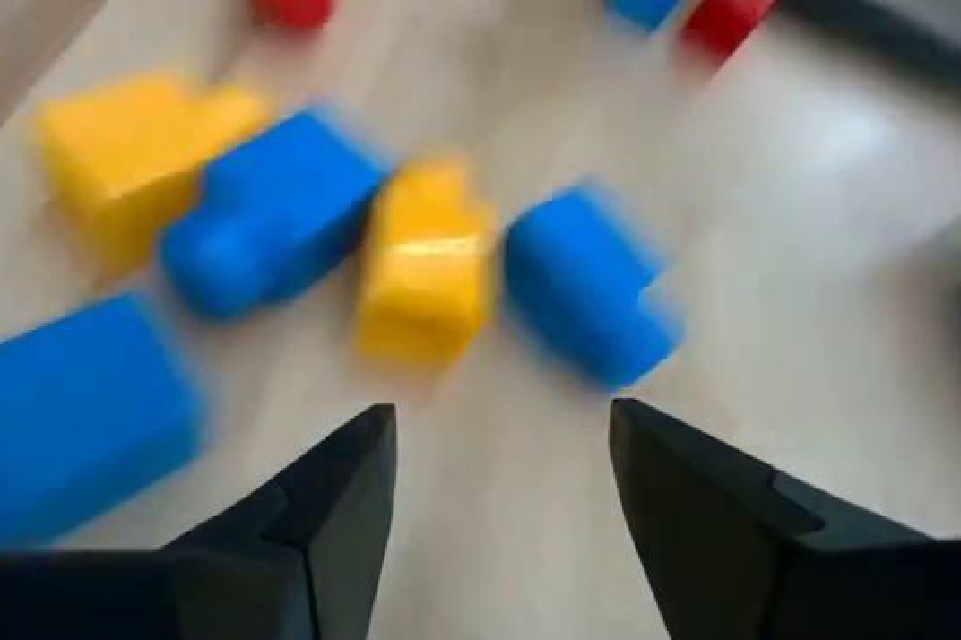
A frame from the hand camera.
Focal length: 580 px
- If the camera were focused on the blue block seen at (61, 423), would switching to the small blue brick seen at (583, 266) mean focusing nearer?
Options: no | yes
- no
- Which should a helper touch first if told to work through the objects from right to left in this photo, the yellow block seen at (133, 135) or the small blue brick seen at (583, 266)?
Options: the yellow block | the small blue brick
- the small blue brick
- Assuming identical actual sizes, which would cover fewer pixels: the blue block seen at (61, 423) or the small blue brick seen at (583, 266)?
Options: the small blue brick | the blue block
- the small blue brick
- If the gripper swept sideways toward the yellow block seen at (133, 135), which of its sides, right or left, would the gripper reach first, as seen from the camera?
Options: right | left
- right
